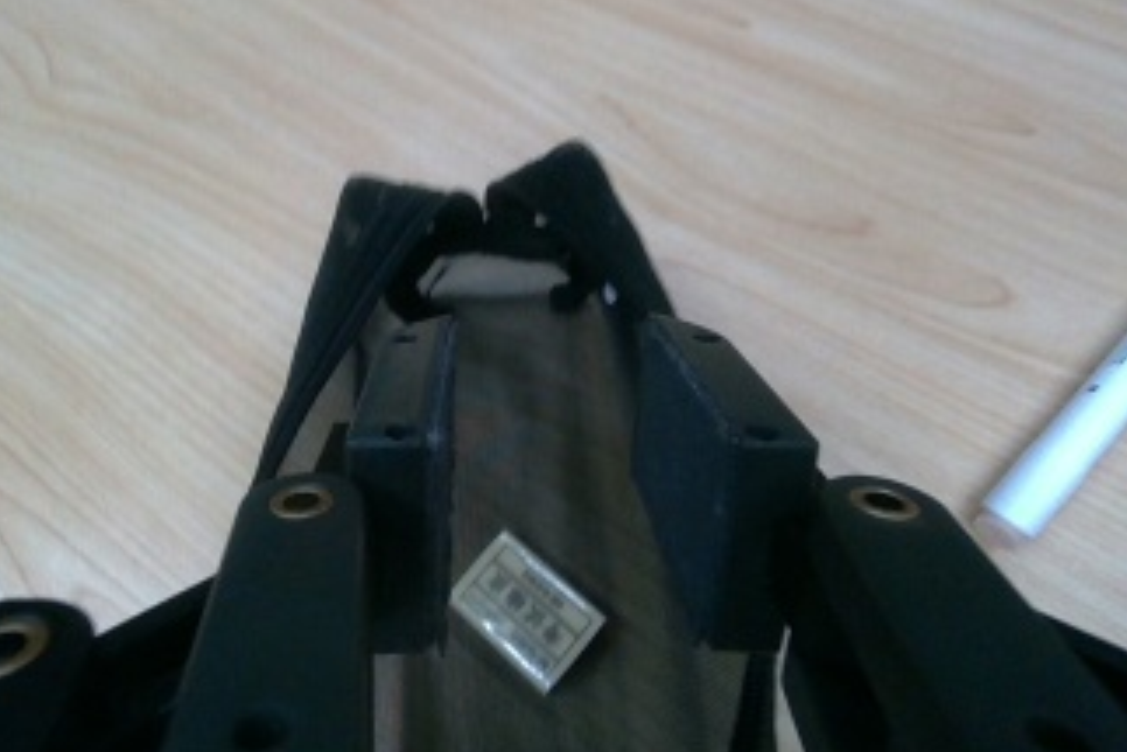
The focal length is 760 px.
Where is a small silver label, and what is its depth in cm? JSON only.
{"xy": [530, 610], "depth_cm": 18.2}
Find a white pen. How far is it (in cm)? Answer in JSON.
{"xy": [1114, 393], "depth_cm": 19.0}
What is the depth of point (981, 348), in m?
0.209
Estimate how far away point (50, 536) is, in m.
0.214
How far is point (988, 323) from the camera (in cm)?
21.2
